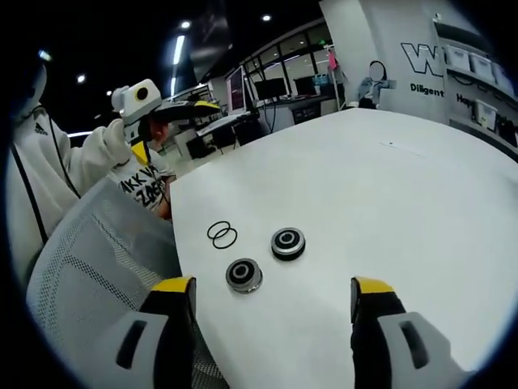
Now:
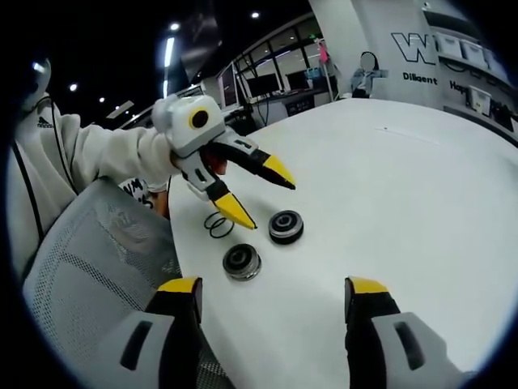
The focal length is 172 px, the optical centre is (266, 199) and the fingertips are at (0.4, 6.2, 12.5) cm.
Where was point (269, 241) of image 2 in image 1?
[272, 256]
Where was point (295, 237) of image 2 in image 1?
[297, 254]
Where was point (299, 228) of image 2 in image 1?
[301, 246]
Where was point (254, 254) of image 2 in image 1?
[256, 269]
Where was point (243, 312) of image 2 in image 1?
[244, 324]
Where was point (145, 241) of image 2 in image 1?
[146, 245]
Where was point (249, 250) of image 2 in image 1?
[252, 264]
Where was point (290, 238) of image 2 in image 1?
[292, 255]
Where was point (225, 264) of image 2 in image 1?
[228, 277]
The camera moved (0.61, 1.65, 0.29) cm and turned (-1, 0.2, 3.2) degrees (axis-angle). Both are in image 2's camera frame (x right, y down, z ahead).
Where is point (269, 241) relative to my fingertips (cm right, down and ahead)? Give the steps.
Same point in image 1: (272, 256)
Lens distortion: too large to triangulate
Depth by eye ≈ 21.1 cm
Right of the camera ≈ 0.4 cm
Down from the camera ≈ 5.3 cm
From the fingertips = (right, down, depth) − fingertips = (0.4, 5.3, 21.1) − (0.4, 6.2, 12.5) = (0.0, -0.9, 8.6) cm
Between the fingers? no
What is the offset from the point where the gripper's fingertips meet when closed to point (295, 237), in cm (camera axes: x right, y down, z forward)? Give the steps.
Same point in image 1: (297, 254)
Lens distortion: too large to triangulate
Depth by eye ≈ 19.3 cm
Right of the camera ≈ 3.4 cm
Down from the camera ≈ 4.4 cm
From the fingertips = (right, down, depth) − fingertips = (3.4, 4.4, 19.3) − (0.4, 6.2, 12.5) = (3.0, -1.8, 6.8) cm
Between the fingers? no
